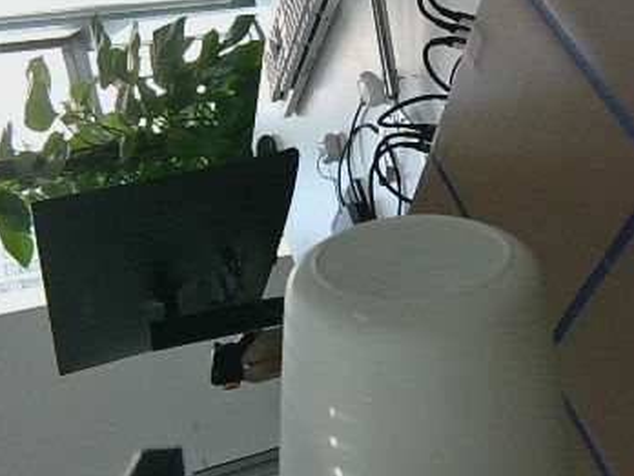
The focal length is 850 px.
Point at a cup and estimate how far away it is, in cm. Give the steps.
Position in the image: (419, 413)
Endpoints: (281, 404), (560, 404)
Size in pixels = 560 - 281 = 279 px
Physical size ≈ 7.0 cm
Distance = focal length * physical size / size in pixels = 850 * 7.0 / 279 = 21.3 cm
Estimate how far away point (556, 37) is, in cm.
62.3
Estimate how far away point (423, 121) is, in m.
1.00
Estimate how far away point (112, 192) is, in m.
0.96
